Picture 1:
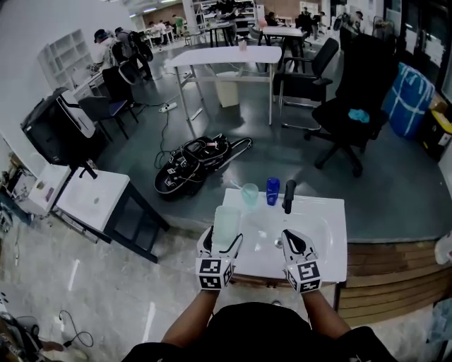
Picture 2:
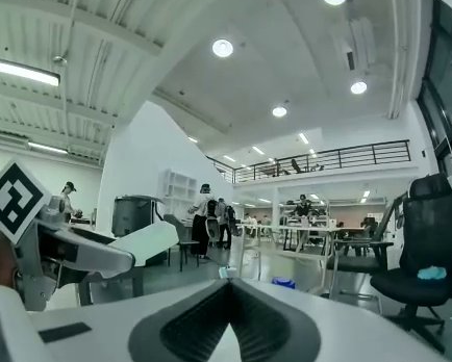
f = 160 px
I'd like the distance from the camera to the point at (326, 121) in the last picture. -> approx. 15.9 ft
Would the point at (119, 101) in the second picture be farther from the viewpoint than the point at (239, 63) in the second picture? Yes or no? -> no
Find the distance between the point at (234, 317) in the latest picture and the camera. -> approx. 0.3 ft
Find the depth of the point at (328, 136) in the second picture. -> approx. 16.4 ft
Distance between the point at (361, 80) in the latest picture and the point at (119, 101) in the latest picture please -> approx. 19.9 ft
